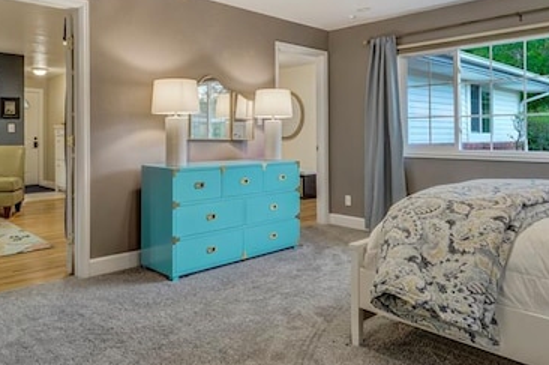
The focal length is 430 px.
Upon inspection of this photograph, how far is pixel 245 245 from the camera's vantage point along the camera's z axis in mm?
3763

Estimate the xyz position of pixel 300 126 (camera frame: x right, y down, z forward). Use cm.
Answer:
(45, -100, 763)

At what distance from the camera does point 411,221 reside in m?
2.12

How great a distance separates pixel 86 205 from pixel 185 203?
767mm

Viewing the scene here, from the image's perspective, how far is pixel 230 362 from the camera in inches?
85.5

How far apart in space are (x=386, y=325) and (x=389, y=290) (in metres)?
0.66

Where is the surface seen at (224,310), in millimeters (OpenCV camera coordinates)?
(-319, 774, 2793)

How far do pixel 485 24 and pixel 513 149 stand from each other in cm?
119

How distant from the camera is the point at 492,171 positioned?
4175 mm

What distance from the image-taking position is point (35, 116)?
842 cm

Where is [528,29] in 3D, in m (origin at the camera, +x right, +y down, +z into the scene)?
(2.23, -1.36, 3.79)

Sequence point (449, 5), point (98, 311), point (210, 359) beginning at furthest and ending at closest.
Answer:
point (449, 5), point (98, 311), point (210, 359)

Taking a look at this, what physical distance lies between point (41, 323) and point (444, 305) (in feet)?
7.15

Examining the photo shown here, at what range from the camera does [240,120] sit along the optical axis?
172 inches

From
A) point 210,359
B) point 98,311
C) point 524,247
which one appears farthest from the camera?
point 98,311

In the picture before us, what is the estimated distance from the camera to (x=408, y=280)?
79.1 inches

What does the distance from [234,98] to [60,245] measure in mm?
2260

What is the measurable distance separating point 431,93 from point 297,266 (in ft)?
7.82

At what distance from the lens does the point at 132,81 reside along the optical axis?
11.5 ft

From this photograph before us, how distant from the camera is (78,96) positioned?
322 cm

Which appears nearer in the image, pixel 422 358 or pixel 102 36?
pixel 422 358

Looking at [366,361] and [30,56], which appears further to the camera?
[30,56]

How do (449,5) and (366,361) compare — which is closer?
(366,361)
